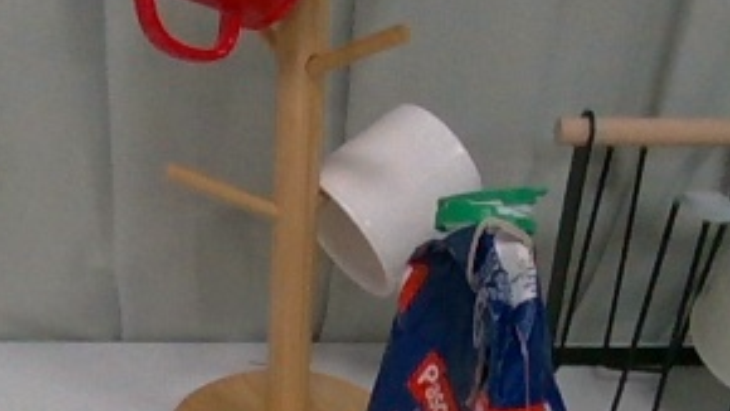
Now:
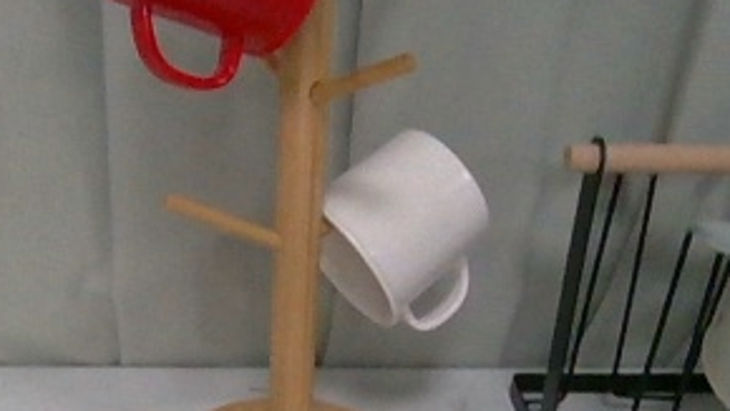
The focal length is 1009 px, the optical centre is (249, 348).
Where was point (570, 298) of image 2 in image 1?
[561, 270]
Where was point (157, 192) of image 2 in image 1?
[158, 168]
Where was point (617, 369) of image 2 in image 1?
[608, 342]
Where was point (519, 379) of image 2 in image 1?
hidden
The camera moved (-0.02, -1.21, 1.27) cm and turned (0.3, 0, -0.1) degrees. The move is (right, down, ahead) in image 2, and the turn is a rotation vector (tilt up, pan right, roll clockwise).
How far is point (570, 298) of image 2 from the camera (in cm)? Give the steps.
Match in image 1: (561, 270)
Lens distortion: small
Without the rotation = (561, 270) rotated by (-0.3, 0, 0.1) degrees = (561, 276)
Disparity in y = 276 - 298 = -22 px
Pixels from centre = 276 - 348 = -72 px
Depth = (focal length * move down - pixels from centre * move ahead) / disparity = (1009 * (-1.21) - (-72) * 1.27) / (-22) = (-1220.89 - (-91.44)) / (-22) = -1129.45 / (-22) = 51.3 cm
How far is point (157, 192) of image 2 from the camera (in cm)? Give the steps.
Match in image 1: (158, 168)
Lens distortion: small
Without the rotation = (158, 168) rotated by (-0.3, 0, 0.1) degrees = (158, 173)
Disparity in y = 173 - 192 = -19 px
Pixels from centre = 173 - 348 = -175 px
Depth = (focal length * move down - pixels from centre * move ahead) / disparity = (1009 * (-1.21) - (-175) * 1.27) / (-19) = (-1220.89 - (-222.25)) / (-19) = -998.64 / (-19) = 52.6 cm
